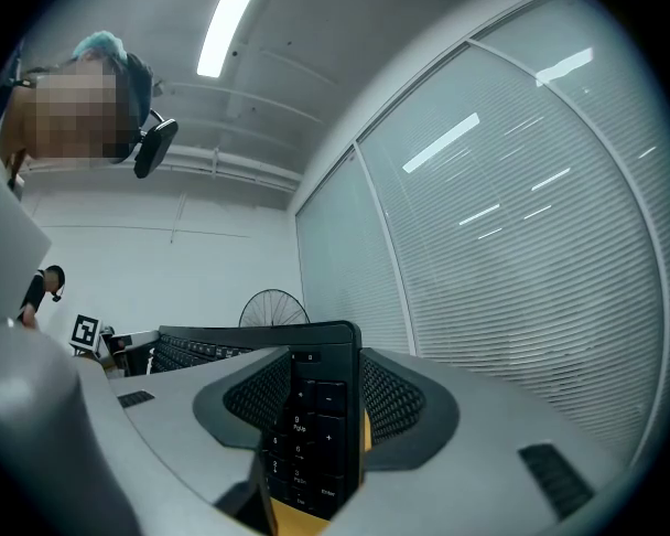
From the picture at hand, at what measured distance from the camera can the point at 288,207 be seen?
1.907 metres

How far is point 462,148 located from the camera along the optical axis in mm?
500

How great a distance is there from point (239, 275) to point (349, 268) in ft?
3.694

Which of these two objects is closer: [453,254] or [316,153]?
[453,254]

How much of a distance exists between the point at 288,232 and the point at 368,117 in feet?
4.694

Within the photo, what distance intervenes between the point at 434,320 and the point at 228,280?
1.651 metres

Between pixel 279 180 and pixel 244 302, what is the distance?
4.645ft

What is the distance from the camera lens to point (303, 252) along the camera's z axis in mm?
1579

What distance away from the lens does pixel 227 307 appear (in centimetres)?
136.8

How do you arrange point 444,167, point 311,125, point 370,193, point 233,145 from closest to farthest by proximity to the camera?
point 444,167
point 370,193
point 233,145
point 311,125

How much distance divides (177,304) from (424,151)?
6.795 ft

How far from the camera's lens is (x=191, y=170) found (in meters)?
1.267

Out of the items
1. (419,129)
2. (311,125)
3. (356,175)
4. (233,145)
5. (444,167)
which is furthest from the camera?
(311,125)

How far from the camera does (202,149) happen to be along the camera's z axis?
1.153 metres

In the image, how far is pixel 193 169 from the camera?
127.3cm

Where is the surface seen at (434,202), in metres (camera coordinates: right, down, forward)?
(0.433, -0.280, 0.630)

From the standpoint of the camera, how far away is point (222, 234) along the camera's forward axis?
1496 mm

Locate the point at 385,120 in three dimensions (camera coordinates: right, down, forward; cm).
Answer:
(31.5, -90.0, 79.4)

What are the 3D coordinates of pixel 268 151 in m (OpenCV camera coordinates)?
(-0.722, -1.263, 1.502)

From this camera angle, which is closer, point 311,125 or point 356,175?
point 356,175

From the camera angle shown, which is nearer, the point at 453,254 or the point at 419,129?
the point at 453,254

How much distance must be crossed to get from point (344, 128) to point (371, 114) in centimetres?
28.6

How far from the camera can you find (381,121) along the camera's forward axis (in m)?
0.813
